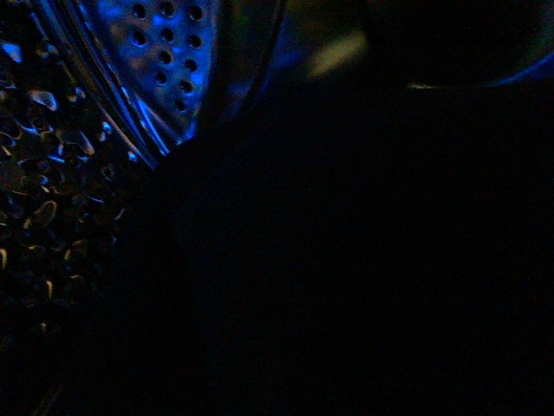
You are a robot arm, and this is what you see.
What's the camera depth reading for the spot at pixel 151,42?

9.1 inches

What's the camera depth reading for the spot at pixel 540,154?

2.1 inches

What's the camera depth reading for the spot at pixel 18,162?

9.0 inches

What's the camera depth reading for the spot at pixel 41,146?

9.3 inches

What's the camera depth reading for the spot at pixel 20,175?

8.9 inches

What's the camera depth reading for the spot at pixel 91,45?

9.3 inches

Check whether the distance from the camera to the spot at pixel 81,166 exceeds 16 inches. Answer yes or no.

No

